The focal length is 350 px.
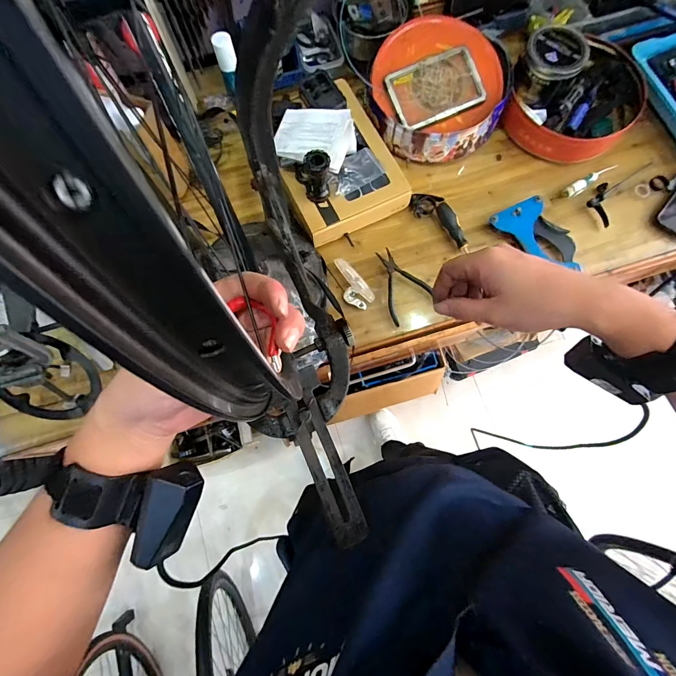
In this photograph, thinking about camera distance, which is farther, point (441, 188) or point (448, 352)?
point (448, 352)

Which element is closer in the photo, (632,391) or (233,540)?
(632,391)

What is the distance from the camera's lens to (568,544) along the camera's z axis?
262mm

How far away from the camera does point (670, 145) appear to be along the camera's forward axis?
777 millimetres

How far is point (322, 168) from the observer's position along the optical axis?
635 mm

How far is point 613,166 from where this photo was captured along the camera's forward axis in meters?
0.760

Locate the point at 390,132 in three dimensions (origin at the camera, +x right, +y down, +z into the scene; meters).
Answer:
(0.108, -0.423, 0.727)

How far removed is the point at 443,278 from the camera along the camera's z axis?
351 millimetres

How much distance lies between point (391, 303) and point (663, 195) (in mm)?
637

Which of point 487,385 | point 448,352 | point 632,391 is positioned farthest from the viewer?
point 487,385

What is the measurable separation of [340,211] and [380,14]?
42.8 cm

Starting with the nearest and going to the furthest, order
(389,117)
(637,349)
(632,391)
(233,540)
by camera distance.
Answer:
(637,349) → (632,391) → (389,117) → (233,540)

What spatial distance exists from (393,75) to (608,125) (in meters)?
0.482

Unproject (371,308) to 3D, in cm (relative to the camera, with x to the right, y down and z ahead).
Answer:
(6.6, -5.7, 69.7)

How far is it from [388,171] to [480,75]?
28.6 centimetres

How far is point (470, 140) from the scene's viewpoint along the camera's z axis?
742 mm

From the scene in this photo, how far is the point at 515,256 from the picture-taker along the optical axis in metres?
0.298

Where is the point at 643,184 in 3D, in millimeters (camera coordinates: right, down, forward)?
(655, -328, 762)

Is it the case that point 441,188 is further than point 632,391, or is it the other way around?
point 441,188

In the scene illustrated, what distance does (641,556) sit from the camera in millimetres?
1042

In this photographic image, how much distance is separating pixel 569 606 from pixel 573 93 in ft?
3.203

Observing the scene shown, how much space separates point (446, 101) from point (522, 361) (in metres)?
1.036

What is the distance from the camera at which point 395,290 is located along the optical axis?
701mm
